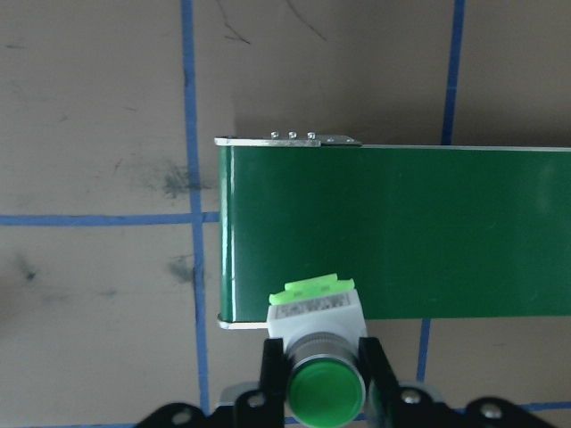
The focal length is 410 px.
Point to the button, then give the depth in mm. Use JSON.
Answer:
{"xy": [326, 386], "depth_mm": 133}

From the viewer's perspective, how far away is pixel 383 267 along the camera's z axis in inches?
13.88

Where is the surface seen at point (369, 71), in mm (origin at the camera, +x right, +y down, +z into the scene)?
(73, -129, 379)

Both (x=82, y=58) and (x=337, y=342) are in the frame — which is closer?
(x=337, y=342)

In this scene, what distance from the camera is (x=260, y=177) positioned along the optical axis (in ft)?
1.069

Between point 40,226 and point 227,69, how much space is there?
23.3 cm

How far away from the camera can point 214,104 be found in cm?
37.7

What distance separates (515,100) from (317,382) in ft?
1.216

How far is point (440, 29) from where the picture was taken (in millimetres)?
374

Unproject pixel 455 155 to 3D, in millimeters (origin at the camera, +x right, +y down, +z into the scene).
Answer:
(133, -45, 334)

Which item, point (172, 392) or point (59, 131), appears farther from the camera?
point (172, 392)

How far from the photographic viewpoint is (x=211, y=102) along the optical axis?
377 mm

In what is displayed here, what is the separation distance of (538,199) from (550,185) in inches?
0.60

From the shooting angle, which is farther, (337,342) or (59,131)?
(59,131)

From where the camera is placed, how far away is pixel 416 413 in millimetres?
106

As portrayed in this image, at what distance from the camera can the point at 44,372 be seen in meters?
0.432

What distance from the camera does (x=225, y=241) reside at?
0.338m

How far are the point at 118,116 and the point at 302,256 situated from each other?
0.210 meters
